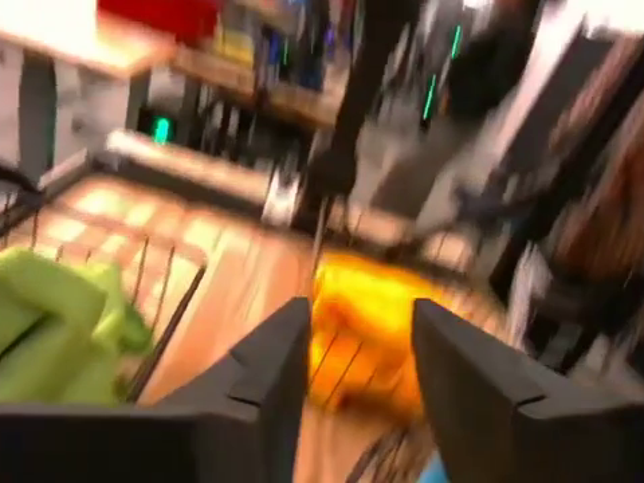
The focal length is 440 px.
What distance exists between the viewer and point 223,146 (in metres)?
2.474

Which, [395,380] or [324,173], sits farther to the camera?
[324,173]

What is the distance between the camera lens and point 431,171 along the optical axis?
82.59 inches

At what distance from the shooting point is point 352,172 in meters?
0.677

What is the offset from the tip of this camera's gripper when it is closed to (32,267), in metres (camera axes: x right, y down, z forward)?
(-0.156, -0.007, 0.107)

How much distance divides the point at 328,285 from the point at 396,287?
0.285ft

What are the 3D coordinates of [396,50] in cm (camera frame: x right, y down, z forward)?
(10.4, -26.8, 60.8)

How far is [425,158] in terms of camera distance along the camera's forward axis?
2.046 meters

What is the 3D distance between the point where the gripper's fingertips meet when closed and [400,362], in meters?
0.353

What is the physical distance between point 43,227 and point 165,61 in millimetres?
1249

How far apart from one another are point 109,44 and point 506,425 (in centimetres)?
171.1

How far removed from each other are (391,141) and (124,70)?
1178mm

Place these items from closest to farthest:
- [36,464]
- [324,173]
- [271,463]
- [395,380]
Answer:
[36,464] < [271,463] < [395,380] < [324,173]

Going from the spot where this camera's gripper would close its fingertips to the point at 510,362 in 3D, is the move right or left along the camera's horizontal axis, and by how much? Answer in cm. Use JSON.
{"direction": "right", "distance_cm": 2.0}

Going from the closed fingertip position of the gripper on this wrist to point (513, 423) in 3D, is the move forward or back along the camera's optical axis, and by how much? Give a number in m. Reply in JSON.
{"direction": "back", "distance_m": 0.049}

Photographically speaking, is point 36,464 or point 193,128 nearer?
point 36,464

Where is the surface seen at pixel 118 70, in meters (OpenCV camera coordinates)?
(-0.599, -0.504, 1.280)

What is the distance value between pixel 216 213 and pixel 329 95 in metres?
1.293

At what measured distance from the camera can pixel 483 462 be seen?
0.070 metres

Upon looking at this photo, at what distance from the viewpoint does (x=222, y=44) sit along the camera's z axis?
2.031 meters

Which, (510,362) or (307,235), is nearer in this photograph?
(510,362)

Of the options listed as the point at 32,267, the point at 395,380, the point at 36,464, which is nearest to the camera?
the point at 36,464

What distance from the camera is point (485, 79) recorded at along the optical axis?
1.813 m

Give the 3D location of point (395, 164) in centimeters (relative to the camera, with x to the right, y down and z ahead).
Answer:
(35.2, -37.2, 209.8)

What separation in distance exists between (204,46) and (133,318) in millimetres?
1818

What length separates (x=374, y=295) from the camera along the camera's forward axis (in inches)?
18.07

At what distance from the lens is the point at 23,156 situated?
1641mm
